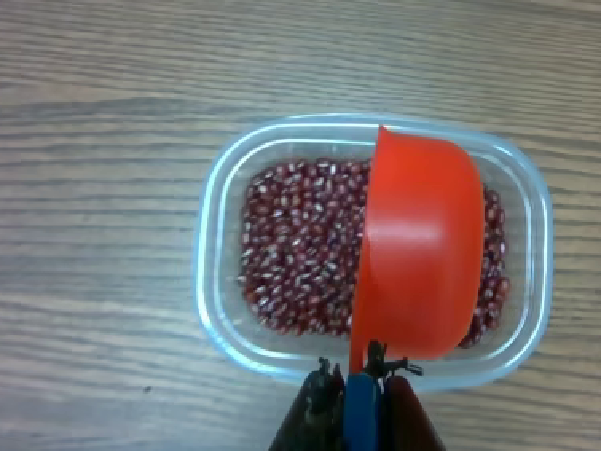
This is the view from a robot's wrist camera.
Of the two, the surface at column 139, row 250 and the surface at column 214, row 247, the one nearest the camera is the surface at column 214, row 247.
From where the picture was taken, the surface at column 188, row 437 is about 29.9 centimetres away.
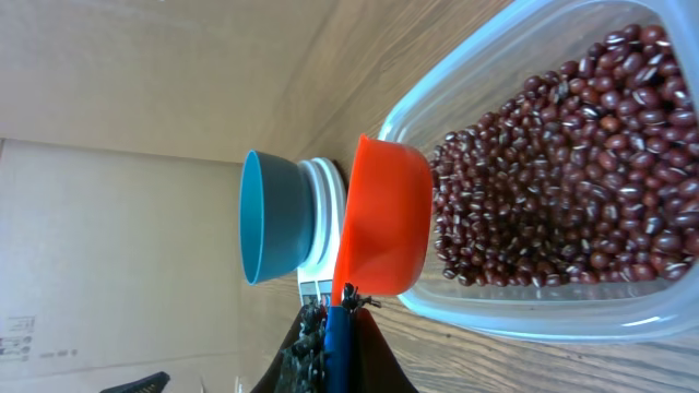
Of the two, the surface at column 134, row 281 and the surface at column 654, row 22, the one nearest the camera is the surface at column 654, row 22.
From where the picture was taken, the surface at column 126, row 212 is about 102.7 centimetres away.
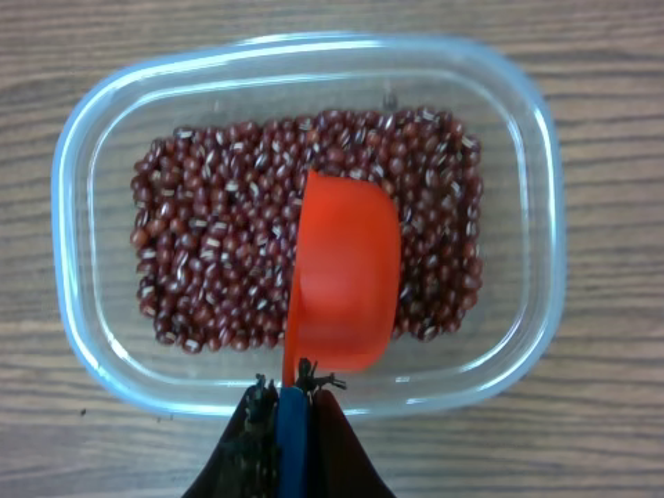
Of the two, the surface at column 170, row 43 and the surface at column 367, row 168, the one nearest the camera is the surface at column 367, row 168.
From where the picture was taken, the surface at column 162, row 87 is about 14.2 centimetres away.
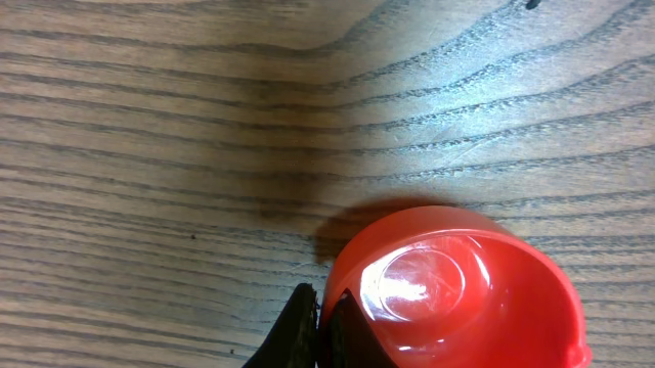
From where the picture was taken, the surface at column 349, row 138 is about 10.1 centimetres away.
